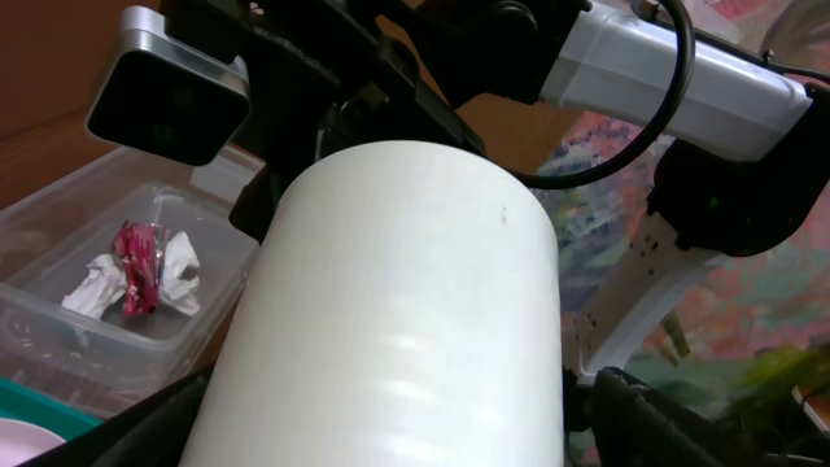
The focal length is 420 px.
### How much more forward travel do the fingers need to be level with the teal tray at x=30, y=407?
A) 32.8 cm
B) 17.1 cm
B

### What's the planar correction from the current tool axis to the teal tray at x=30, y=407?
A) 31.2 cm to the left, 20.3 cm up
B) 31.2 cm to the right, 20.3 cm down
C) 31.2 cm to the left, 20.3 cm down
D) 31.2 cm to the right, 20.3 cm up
C

